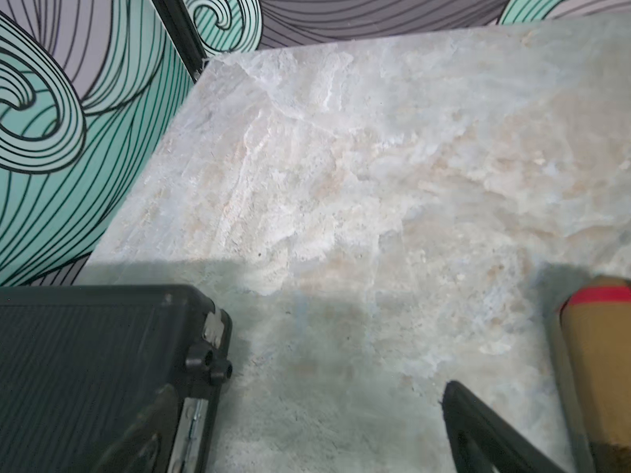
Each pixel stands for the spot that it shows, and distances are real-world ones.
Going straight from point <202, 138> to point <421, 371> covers 13 inches.
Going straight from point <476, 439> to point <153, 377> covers 5 inches.
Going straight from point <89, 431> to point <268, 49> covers 18 inches.
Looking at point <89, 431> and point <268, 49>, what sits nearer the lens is point <89, 431>.
